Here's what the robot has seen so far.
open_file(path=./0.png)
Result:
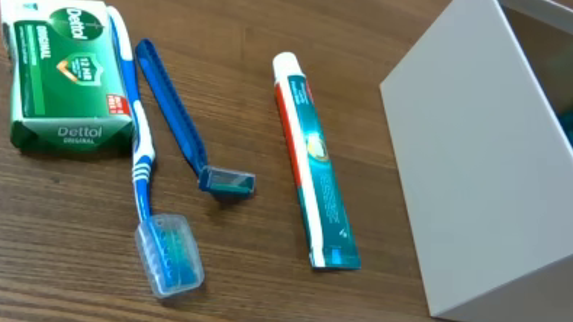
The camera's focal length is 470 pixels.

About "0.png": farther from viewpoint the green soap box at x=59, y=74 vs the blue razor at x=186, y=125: The blue razor
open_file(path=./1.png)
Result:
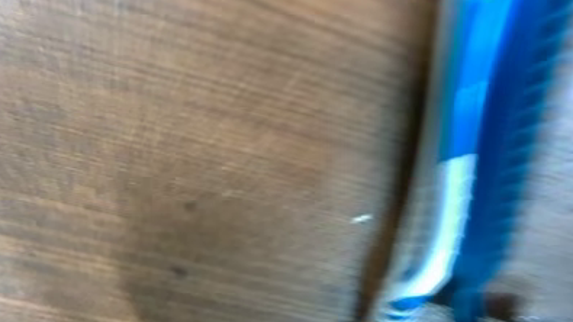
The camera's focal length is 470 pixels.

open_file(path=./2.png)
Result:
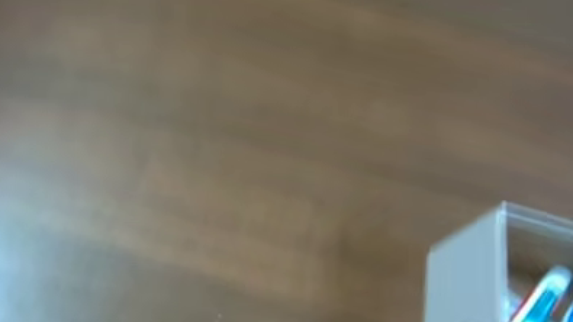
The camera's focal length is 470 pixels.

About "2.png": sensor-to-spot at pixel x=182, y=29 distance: 52.2 cm
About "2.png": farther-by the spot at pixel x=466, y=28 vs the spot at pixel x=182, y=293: 24.5 cm
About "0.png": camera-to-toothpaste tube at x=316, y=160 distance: 27.3 cm
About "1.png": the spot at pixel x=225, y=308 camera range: 12.6 cm
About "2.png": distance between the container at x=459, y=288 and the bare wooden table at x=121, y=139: 31.8 cm
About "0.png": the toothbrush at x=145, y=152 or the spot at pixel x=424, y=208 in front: The toothbrush at x=145, y=152
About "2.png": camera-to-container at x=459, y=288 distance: 38.0 cm
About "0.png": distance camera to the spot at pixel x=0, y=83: 22.7 cm
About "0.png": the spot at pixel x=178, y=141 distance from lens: 25.8 cm
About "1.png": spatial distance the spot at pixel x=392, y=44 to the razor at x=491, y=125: 2.7 cm
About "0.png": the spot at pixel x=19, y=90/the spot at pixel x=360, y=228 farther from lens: The spot at pixel x=360, y=228
